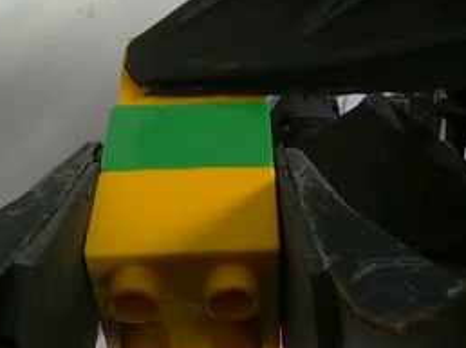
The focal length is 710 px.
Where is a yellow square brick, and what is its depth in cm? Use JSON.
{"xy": [185, 224], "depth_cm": 11.6}
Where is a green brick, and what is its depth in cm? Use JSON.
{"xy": [185, 136], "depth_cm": 13.3}
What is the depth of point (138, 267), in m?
0.114
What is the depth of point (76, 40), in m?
0.364
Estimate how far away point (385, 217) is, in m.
0.195
